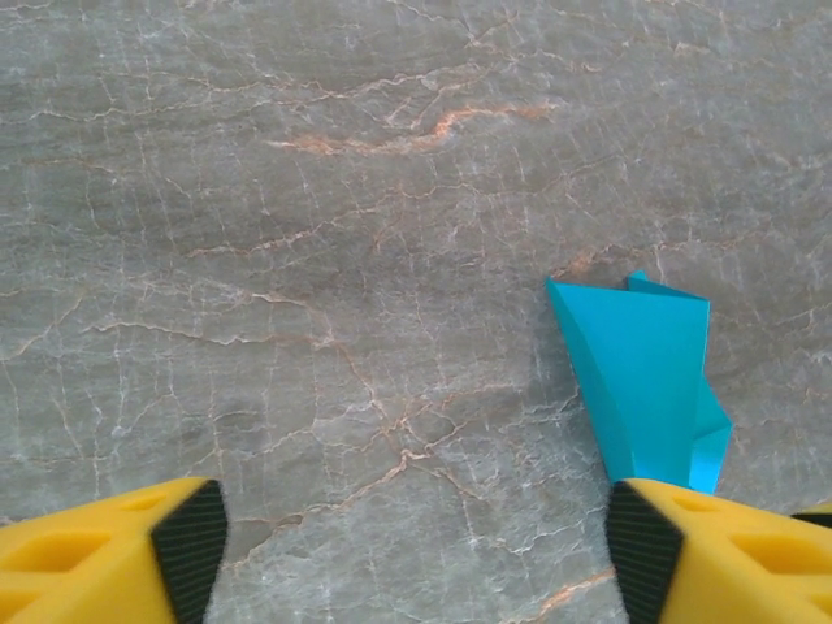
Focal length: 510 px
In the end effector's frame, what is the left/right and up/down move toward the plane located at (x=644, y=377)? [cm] right 11.6 centimetres, then down 7.1 centimetres
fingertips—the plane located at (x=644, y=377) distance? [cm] roughly 20.4 centimetres
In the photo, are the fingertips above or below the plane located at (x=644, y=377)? below
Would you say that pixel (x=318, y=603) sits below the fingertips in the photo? yes
